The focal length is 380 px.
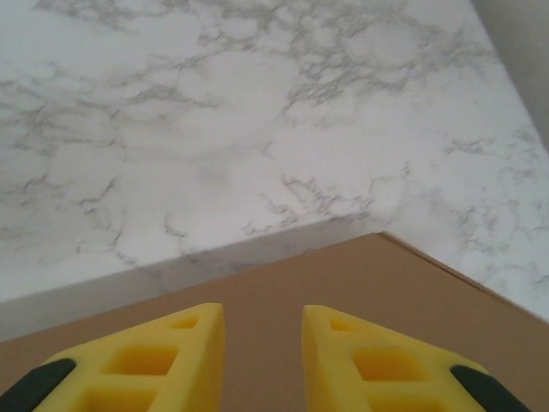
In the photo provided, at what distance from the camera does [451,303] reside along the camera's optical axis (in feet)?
0.680

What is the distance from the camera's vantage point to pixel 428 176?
1.271 ft

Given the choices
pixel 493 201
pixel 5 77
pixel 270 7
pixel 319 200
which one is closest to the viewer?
pixel 5 77

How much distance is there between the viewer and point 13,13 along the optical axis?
248 millimetres

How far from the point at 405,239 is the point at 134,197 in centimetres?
23.5

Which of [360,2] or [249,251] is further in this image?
[360,2]

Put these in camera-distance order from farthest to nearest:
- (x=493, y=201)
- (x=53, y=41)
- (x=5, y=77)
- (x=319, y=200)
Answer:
1. (x=493, y=201)
2. (x=319, y=200)
3. (x=53, y=41)
4. (x=5, y=77)

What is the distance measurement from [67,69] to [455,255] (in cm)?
36.5

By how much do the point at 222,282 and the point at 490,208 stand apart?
1.067 feet

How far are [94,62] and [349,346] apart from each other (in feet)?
0.889

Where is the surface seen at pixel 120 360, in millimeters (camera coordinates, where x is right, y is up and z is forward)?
(-28, -28, 67)

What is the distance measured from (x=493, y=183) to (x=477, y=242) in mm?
87

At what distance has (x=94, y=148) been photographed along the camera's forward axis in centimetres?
24.5

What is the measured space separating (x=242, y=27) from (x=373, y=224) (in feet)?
0.688

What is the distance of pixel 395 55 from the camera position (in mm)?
427

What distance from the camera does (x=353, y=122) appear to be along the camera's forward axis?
362 millimetres

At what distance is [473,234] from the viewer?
39.3 centimetres

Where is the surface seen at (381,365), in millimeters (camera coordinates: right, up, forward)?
(20, -30, 72)

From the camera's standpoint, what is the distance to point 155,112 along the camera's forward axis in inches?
10.76

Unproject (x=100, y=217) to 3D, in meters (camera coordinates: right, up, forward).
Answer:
(-0.109, -0.007, 0.234)

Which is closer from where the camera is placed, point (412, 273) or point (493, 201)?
point (412, 273)

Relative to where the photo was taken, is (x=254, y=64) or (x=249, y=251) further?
(x=254, y=64)

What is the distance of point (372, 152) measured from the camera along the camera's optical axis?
14.27 inches
